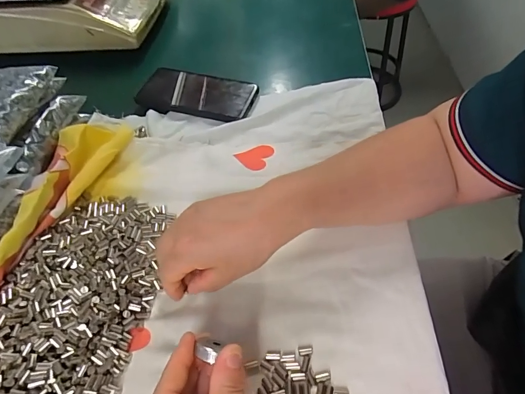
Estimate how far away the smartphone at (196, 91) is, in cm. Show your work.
Opposite edges: (142, 86), (253, 105)
True size across the line of sight ≈ 15.6 cm
Apparent size = √((253 − 142)² + (105 − 86)²) = 113 px
Focal length ≈ 360 px
Distance from the camera = focal length × true size ÷ apparent size = 360 × 15.6 ÷ 113 = 49.7 cm
